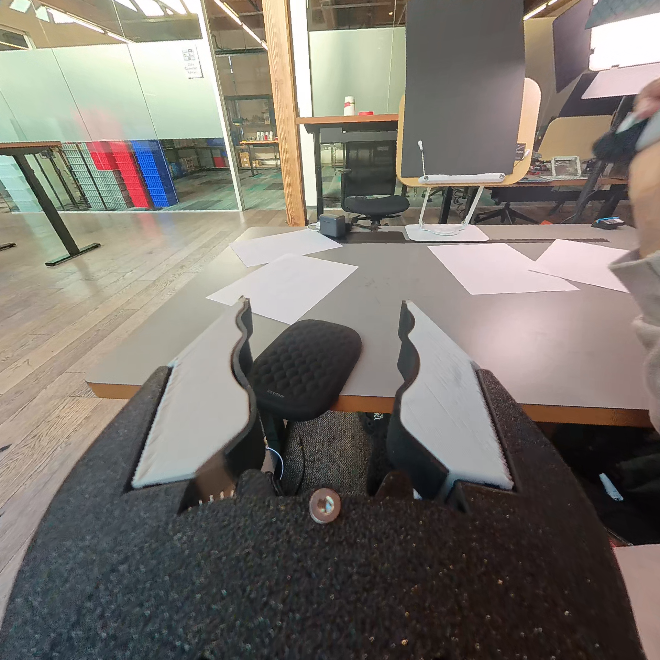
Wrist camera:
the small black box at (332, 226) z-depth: 2.8 feet
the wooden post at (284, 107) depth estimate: 7.7 feet
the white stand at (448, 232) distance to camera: 2.8 feet
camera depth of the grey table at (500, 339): 1.4 feet
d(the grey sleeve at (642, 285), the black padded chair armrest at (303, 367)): 1.1 feet
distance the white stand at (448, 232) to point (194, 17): 14.1 feet
